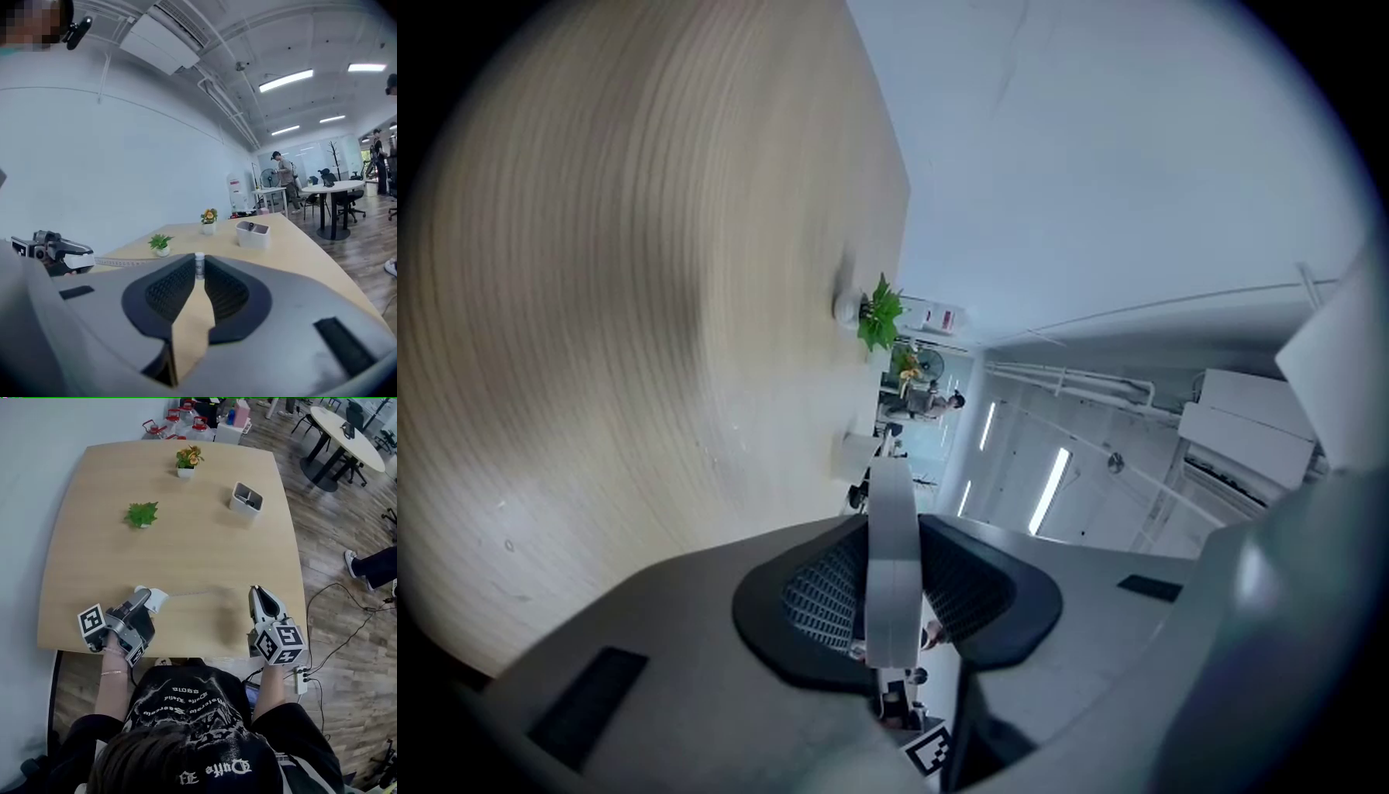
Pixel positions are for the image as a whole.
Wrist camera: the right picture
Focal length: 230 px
I'd like the distance from the camera to the surface at x=987, y=328.
A) 11.0 feet B) 19.5 feet

A)

Next: the surface at x=769, y=192 or the surface at x=1026, y=431, which is closer to the camera?
A) the surface at x=1026, y=431 B) the surface at x=769, y=192

B)

The surface at x=965, y=474 vs the surface at x=895, y=215: is the first one farther from the camera?
A) No B) Yes

B)

The surface at x=999, y=445 is further than the surface at x=1111, y=442 by how much?
A) 10.4 feet B) 16.8 feet

A)

What is the Euclidean distance between the surface at x=965, y=474 and the surface at x=769, y=192?
A) 34.8 feet B) 56.7 feet C) 21.3 feet

C)

